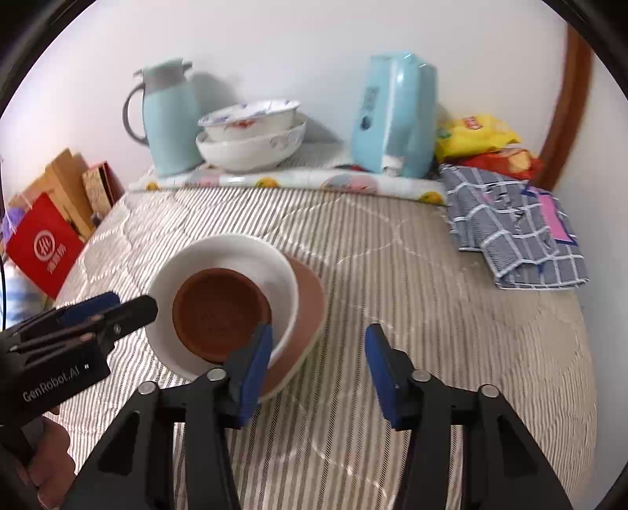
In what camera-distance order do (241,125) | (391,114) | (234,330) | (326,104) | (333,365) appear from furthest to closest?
(326,104) > (241,125) > (391,114) > (333,365) > (234,330)

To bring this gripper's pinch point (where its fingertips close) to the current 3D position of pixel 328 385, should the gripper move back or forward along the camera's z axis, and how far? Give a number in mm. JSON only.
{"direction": "forward", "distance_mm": 61}

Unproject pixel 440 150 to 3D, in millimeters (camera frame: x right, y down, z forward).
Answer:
(211, -203, 347)

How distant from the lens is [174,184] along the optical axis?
1.188 feet

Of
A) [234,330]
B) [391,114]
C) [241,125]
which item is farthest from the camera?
[241,125]

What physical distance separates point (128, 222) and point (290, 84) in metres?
0.405

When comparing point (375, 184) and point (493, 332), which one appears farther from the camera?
point (375, 184)

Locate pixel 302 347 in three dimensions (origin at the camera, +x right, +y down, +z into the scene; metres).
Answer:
(-0.012, 0.060, 0.173)

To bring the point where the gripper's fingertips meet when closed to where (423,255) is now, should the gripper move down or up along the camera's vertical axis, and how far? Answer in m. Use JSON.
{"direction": "up", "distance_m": 0.051}

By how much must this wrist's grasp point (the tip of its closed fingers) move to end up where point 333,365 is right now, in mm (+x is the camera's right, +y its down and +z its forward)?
(11, 50, 72)

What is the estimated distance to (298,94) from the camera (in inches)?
15.47

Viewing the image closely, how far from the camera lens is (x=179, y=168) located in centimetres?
39.4

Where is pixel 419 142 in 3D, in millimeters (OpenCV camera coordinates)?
(151, -188, 306)

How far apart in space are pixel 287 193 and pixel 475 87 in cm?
44.9

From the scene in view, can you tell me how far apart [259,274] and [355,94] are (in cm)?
41.4

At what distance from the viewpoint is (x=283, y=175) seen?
339mm

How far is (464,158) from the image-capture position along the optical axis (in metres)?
0.352

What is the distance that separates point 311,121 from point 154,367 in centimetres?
50.1

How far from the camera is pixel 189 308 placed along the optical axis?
0.512 ft

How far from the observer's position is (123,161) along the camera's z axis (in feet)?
1.670

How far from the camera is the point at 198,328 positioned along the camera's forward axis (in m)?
0.155

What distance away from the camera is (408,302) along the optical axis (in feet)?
0.775

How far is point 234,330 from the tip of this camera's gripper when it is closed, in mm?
73

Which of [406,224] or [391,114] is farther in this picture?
[406,224]

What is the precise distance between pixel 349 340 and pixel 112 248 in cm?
39.3

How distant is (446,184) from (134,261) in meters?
0.465
